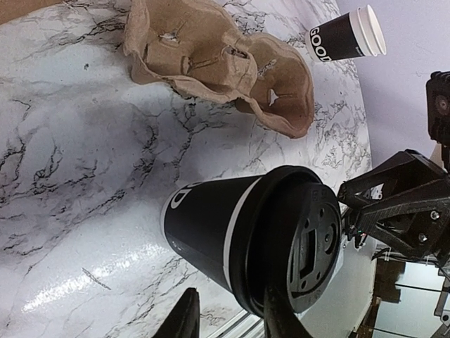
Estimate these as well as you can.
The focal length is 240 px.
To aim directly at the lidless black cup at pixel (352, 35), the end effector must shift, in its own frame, up.
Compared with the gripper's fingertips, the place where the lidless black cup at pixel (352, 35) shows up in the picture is higher.
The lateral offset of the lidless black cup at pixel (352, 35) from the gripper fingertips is 19 cm to the right.
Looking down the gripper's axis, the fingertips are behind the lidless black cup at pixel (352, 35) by 29 cm.
